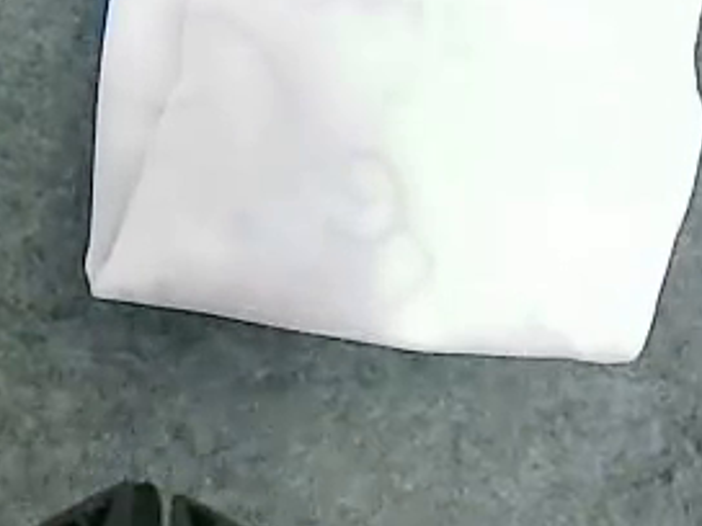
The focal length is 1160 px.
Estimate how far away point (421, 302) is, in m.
0.279
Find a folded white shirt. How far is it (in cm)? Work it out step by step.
Location: (411, 50)
Edges: (105, 6), (695, 53)
Size in pixels = sqrt((695 - 105)^2 + (53 - 6)^2) = 592 px
True size ≈ 15.0 cm
Distance from the camera = focal length * true size / size in pixels = 1160 * 15.0 / 592 = 29.4 cm
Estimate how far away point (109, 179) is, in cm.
26.7
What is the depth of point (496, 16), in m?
0.286
